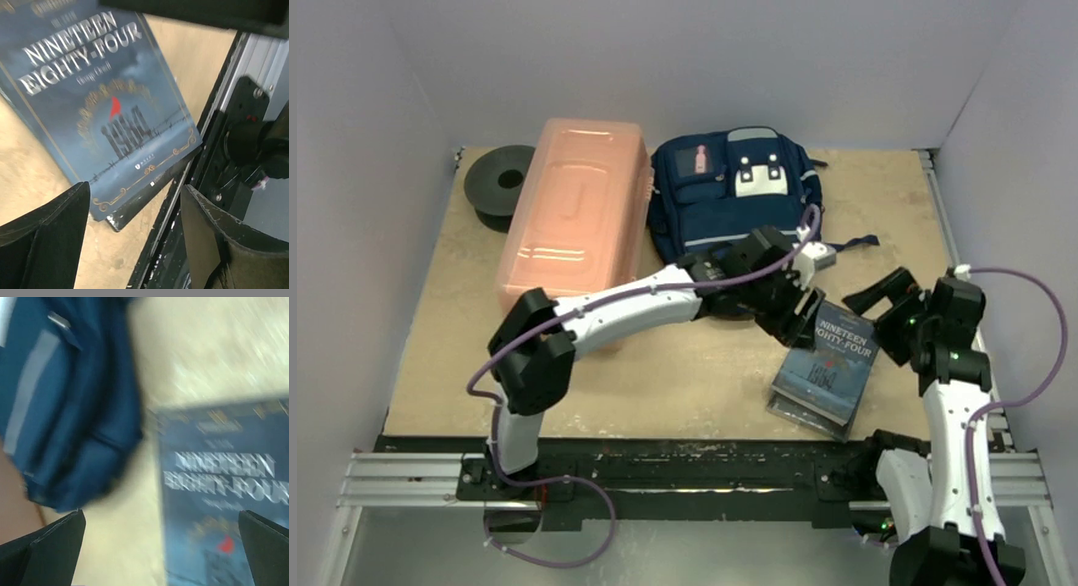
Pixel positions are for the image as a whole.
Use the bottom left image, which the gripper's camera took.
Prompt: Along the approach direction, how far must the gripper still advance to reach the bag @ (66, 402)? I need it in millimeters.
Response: 169

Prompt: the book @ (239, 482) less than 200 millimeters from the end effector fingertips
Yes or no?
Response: yes

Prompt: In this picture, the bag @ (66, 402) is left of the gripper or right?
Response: left

